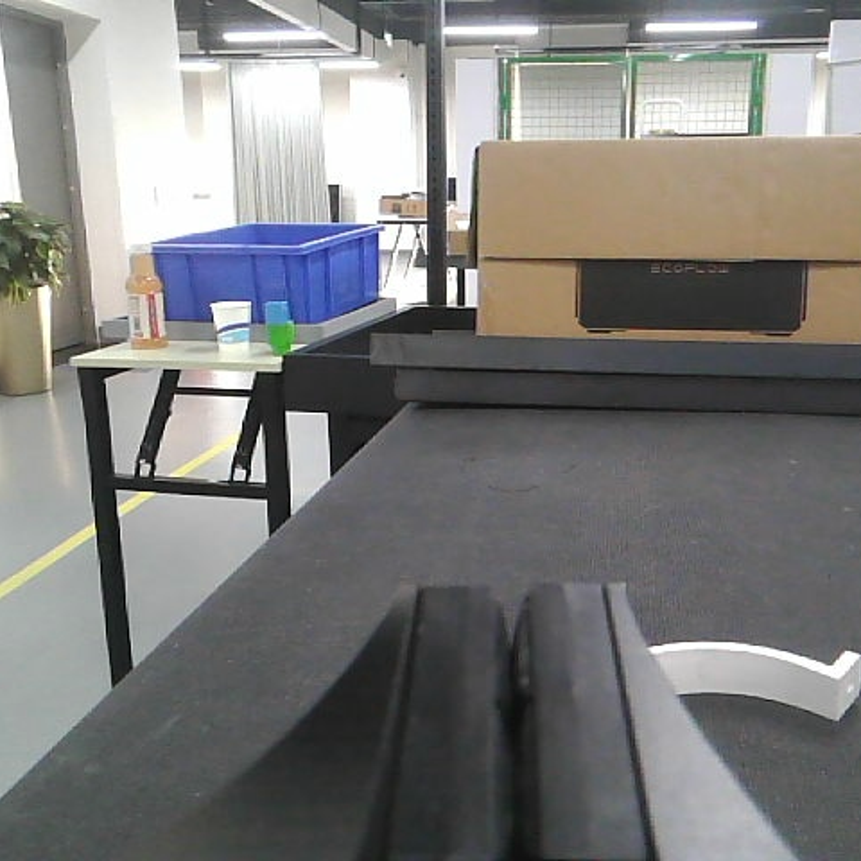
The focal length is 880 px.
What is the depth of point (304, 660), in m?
0.472
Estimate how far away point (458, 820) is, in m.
0.073
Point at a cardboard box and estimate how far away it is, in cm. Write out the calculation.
Pixel: (589, 223)
Endpoints: (697, 139), (697, 339)
Span in pixels = 339 - 139 = 200 px
Actual span ≈ 21.5 cm
Distance from the camera = focal length * actual span / span in pixels = 880 * 21.5 / 200 = 94.6 cm
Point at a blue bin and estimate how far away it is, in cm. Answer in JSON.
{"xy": [321, 268], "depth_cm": 164.1}
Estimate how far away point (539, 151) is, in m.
0.973
